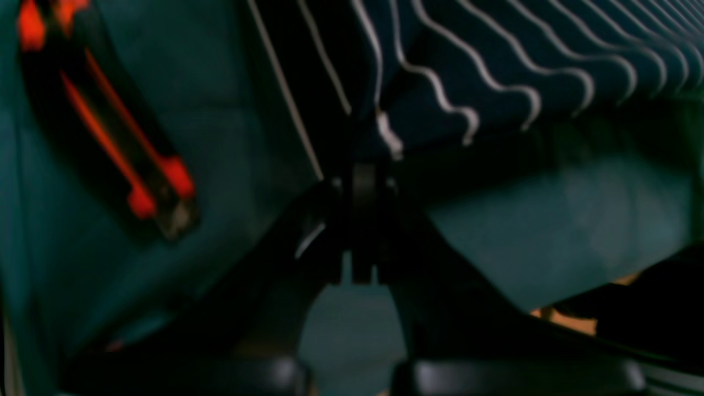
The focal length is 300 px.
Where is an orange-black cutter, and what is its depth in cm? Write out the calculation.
Position in the image: (67, 53)
Edges: (67, 137), (141, 96)
Size in the image = sqrt((141 - 67)^2 + (137 - 96)^2) = 85 px
Actual size: about 4.0 cm
Distance = focal length * actual size / size in the image = 300 * 4.0 / 85 = 14.1 cm
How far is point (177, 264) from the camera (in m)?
0.160
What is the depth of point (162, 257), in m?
0.157
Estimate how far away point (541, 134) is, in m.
0.250
